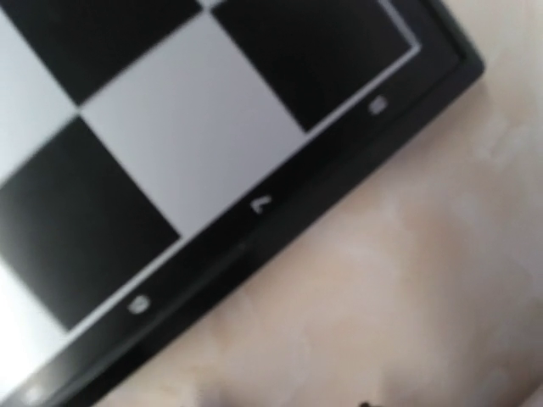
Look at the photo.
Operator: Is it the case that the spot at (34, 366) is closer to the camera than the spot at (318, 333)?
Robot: Yes
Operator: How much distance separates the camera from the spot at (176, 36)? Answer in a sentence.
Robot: The spot at (176, 36) appears at a camera distance of 3.1 inches.
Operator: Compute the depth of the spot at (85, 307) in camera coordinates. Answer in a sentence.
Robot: The depth of the spot at (85, 307) is 3.1 inches.
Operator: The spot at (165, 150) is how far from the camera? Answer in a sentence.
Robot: The distance between the lens and the spot at (165, 150) is 3.1 inches.
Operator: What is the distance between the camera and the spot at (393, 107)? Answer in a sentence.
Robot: The picture puts the spot at (393, 107) at a depth of 3.4 inches.
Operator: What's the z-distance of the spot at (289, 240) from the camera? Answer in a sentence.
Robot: From the lens, the spot at (289, 240) is about 3.4 inches away.
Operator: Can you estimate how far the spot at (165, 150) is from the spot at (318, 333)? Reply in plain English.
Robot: Straight-line distance, the spot at (318, 333) to the spot at (165, 150): 2.3 inches.
